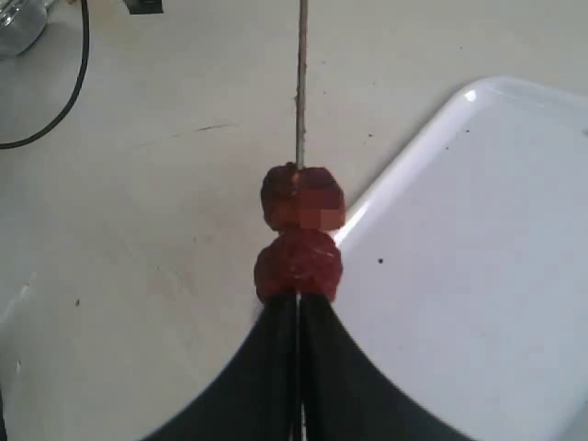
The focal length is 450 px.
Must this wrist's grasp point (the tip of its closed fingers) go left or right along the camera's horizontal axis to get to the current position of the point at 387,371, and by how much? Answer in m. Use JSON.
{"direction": "right", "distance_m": 0.055}

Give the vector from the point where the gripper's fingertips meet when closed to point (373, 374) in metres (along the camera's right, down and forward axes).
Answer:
(0.013, -0.004, -0.040)

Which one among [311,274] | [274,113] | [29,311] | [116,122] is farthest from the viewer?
[116,122]

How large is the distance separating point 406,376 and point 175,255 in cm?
24.7

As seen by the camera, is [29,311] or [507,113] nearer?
[507,113]

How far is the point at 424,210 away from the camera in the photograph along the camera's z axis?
31.3 centimetres

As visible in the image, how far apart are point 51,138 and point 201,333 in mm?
529

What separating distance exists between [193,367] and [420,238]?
196mm

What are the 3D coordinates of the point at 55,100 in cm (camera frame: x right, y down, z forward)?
(-42.1, -18.3, 81.3)

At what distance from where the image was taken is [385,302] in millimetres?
292

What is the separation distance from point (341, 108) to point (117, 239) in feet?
0.910

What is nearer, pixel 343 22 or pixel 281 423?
pixel 281 423

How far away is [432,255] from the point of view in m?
0.293

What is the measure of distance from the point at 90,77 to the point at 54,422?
1.905 feet

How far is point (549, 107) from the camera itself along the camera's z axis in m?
0.303

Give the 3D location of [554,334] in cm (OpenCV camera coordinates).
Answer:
(13.5, 6.8, 23.5)

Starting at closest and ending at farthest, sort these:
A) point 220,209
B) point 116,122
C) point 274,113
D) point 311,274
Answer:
point 311,274
point 220,209
point 274,113
point 116,122

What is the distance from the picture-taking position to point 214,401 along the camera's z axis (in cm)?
7.1

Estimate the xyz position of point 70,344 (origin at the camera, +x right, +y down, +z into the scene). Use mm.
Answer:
(-214, 136, 440)

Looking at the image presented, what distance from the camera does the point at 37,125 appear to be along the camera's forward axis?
801 mm

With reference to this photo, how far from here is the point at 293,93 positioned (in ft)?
1.524

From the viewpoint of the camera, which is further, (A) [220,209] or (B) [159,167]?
(B) [159,167]

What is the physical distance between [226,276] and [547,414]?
0.800ft

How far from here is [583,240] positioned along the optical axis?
9.89 inches

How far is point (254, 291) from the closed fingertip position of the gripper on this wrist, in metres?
0.241

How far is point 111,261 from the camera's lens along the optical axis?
477 millimetres

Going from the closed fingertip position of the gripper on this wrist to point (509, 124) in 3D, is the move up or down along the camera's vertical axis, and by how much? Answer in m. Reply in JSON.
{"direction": "up", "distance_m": 0.088}
